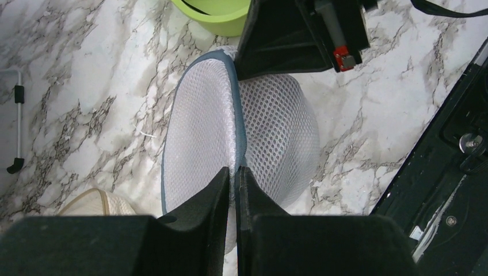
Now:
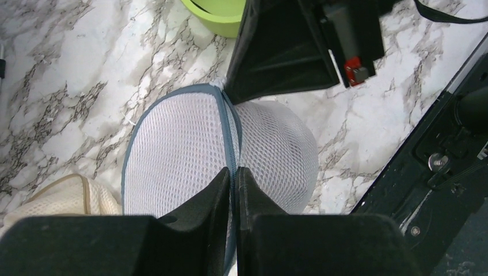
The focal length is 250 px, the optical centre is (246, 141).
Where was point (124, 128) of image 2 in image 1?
[136, 139]
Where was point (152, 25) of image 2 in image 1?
[154, 34]
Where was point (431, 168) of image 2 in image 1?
[464, 151]
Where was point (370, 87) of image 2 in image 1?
[385, 70]
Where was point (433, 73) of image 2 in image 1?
[456, 45]
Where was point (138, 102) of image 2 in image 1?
[147, 112]
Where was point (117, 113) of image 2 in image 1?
[128, 125]
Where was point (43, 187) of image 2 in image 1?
[67, 203]
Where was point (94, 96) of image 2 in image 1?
[106, 111]
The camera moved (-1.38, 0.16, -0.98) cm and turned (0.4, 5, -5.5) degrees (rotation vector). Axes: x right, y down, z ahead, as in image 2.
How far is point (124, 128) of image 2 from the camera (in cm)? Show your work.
Same point in image 1: (136, 139)
Lens distortion: small
Without the rotation = (136, 139) rotated by (-0.4, -5, 5.5) degrees = (110, 129)
Shift in x = 110 - 124 = -14 px
Pixels from centre = 110 - 246 = -136 px
Depth = (focal length * move right - pixels from centre * move ahead) / shift = (250 * (-1.38) - (-136) * (-0.98)) / (-14) = (-345 - 133.28) / (-14) = -478.28 / (-14) = 34.2 cm
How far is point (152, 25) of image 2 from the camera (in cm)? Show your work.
Same point in image 1: (154, 34)
Lens distortion: small
Without the rotation = (154, 34) rotated by (-0.4, -5, 5.5) degrees = (140, 23)
Shift in x = 140 - 152 = -12 px
Pixels from centre = 140 - 246 = -106 px
Depth = (focal length * move right - pixels from centre * move ahead) / shift = (250 * (-1.38) - (-106) * (-0.98)) / (-12) = (-345 - 103.88) / (-12) = -448.88 / (-12) = 37.4 cm
